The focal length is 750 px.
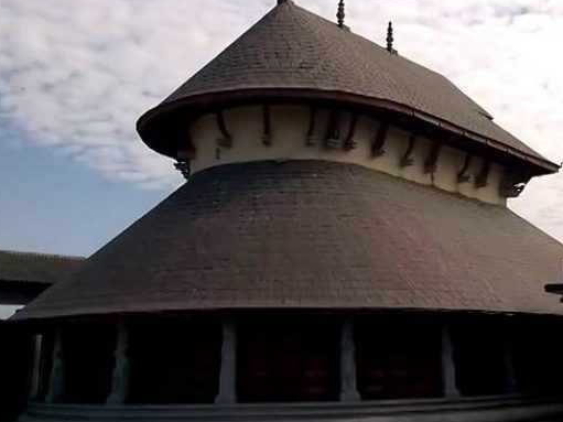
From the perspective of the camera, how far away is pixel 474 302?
18.4 metres

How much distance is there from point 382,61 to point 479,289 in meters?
11.8

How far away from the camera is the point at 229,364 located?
57.4ft

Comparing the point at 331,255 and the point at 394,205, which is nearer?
the point at 331,255

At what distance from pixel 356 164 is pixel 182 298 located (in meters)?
7.84

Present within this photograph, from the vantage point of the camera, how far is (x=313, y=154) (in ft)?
73.5

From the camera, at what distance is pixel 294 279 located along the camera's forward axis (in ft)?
57.3

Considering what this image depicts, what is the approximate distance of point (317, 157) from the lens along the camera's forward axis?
22.4 m

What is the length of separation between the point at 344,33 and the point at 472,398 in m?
15.0

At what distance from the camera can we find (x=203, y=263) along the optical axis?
18367mm

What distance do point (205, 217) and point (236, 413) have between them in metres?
5.67

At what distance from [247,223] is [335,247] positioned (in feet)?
8.26

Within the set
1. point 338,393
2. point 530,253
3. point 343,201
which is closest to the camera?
point 338,393

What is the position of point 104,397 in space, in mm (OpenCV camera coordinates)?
(-4480, 4741, 19666)

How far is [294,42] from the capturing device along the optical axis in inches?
962

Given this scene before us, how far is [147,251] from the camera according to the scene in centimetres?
1980

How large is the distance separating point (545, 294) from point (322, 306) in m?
8.27

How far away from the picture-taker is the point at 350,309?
1665cm

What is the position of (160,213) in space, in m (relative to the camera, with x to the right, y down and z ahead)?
(-3.47, 0.06, 22.10)

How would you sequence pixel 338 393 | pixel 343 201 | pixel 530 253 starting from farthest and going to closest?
pixel 530 253 → pixel 343 201 → pixel 338 393

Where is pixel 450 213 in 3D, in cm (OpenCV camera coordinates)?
(547, 7, 2379)

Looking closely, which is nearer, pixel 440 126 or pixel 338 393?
pixel 338 393
